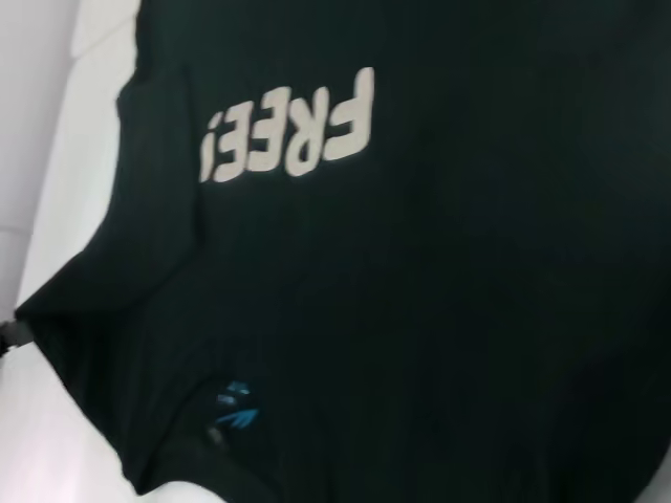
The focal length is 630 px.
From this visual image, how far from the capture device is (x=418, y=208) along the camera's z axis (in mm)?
287

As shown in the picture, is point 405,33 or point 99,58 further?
point 99,58

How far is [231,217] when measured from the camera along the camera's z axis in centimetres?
41.1

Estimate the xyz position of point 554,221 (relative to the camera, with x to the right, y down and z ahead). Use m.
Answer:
(0.078, -0.012, 0.234)

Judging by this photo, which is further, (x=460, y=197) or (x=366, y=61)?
(x=366, y=61)

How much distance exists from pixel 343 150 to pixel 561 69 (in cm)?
12.5

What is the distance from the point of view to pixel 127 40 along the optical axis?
64.5 cm

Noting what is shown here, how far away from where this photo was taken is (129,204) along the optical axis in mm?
519

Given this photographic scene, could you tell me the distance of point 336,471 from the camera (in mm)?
293

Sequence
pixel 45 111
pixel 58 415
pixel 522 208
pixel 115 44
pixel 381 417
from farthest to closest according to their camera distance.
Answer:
1. pixel 45 111
2. pixel 115 44
3. pixel 58 415
4. pixel 381 417
5. pixel 522 208

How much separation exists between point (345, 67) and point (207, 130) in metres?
0.149

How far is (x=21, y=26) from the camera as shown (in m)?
0.793

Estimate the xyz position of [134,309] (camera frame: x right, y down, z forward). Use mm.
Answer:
(-157, 43, 485)

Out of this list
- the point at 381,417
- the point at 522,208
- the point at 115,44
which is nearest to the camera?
the point at 522,208

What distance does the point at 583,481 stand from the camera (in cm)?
21.1

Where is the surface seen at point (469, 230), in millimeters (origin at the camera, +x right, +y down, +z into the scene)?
(53, -10, 263)

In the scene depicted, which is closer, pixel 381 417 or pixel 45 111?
pixel 381 417

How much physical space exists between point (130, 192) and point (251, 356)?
9.01 inches

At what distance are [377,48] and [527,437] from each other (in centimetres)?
20.9

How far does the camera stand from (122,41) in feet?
2.148

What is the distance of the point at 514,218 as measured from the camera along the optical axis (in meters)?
0.247

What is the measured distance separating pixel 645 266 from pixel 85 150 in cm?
59.9

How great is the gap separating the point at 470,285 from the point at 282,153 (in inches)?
6.65
